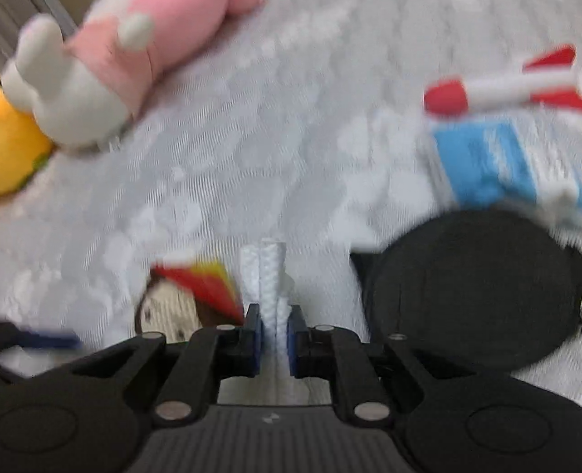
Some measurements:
(1) Checking: how far is the blue tissue pack at (508, 164) from my camera right now? [centimetres]
Solution: 16.8 cm
(2) Distance of the round black pouch at (476, 286) from the lens? [centimetres]
Solution: 16.2 cm
(3) The white paper tissue at (267, 286) and the blue tissue pack at (508, 164): distance? [centimetres]
Solution: 15.7 cm
(4) Which of these is closer to the viewer: pixel (291, 150) or the white paper tissue at (267, 286)?
Solution: the white paper tissue at (267, 286)
(5) So how far away from us is pixel (125, 102) in this picture? [centimetres]
Solution: 39.8 cm
(6) Give the 3D distance separating pixel (125, 102) and the round black pouch at (476, 286). [centimetres]
Solution: 45.5 cm
(7) What's the distance to pixel (44, 61) from the camera position? [centimetres]
Solution: 28.8 cm
(8) Which has the larger depth value, pixel (63, 287) or pixel (483, 124)?
Solution: pixel (63, 287)
